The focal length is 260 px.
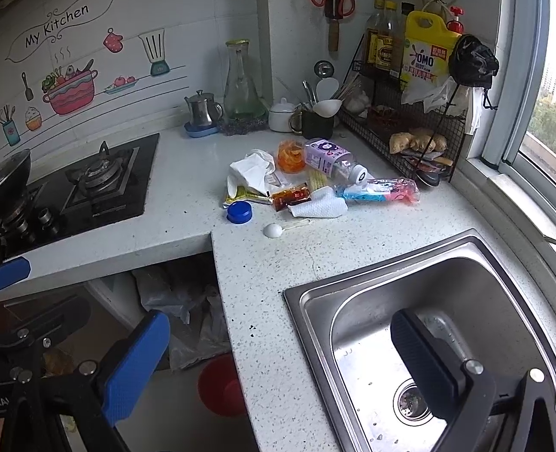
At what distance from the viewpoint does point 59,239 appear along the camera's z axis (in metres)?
0.448

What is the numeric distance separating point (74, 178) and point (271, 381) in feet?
2.338

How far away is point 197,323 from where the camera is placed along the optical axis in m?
0.879

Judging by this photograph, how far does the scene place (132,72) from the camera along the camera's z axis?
0.641 meters

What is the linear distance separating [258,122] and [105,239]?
0.498 meters

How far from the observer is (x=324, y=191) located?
1.516 ft

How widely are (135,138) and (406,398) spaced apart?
1.029 meters

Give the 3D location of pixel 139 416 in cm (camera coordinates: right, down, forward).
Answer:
(-60.2, 80.8, 78.9)

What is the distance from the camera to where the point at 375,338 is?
0.441m

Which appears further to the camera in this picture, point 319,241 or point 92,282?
point 92,282

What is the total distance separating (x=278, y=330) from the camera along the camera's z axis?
1.036ft

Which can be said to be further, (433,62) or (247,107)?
(247,107)

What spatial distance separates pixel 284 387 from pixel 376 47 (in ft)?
2.534

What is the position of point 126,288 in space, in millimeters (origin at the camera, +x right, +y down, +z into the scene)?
(-459, 184, 686)

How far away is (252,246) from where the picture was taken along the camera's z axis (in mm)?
419

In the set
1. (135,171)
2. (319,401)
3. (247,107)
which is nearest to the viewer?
(319,401)

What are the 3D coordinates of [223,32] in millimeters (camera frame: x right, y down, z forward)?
(-171, -609, 649)

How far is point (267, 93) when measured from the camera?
767 mm

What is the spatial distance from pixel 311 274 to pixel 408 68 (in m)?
0.497

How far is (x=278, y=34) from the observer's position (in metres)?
0.580

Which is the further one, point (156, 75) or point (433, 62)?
point (156, 75)

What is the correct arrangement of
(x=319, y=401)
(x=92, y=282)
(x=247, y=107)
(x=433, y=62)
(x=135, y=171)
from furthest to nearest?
(x=247, y=107) > (x=135, y=171) > (x=92, y=282) > (x=433, y=62) > (x=319, y=401)

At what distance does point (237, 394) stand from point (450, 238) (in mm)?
932
